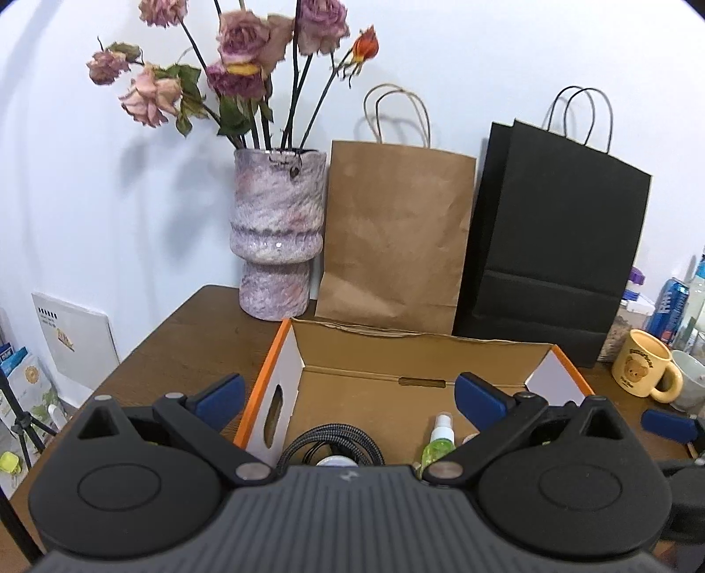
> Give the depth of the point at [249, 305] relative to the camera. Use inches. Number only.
18.4
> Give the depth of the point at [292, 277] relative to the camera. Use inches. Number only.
17.9
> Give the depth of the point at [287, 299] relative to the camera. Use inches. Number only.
18.2
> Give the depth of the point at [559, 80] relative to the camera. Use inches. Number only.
14.3
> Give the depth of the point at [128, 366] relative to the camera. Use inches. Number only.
13.1
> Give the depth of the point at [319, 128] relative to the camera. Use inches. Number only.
17.9
